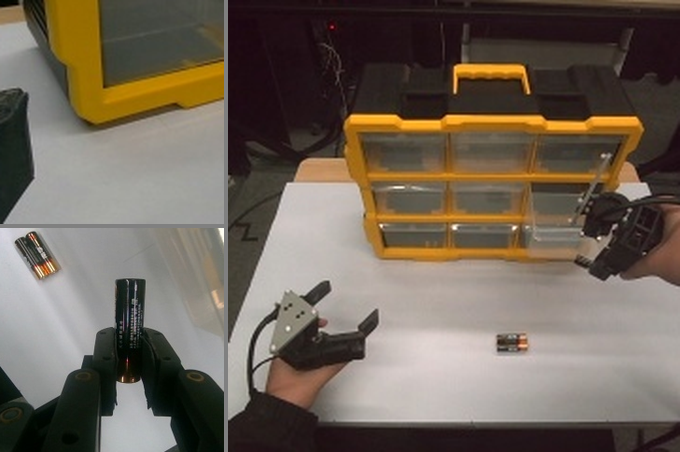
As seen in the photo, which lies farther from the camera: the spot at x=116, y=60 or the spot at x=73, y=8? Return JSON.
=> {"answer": "spot at x=116, y=60"}
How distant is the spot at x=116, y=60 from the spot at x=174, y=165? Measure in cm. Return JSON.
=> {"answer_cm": 8}
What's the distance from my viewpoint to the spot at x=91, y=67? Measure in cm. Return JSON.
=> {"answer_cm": 23}
